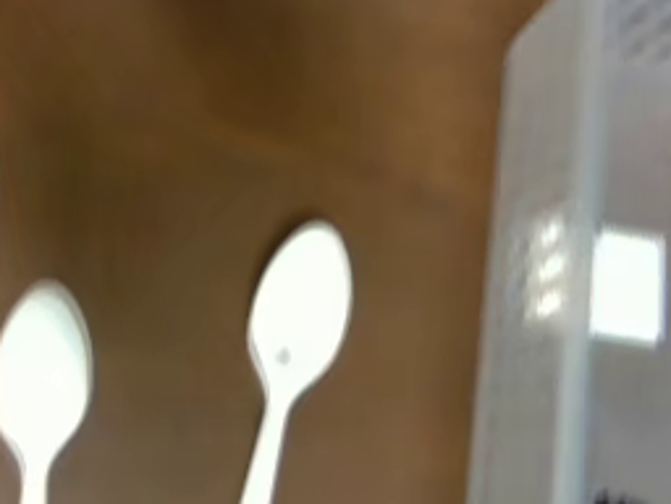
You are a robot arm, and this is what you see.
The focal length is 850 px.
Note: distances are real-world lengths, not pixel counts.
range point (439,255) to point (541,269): 5.6 cm
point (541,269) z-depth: 33.1 cm
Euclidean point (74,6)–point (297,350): 17.3 cm
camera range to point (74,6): 35.0 cm
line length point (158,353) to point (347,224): 9.7 cm
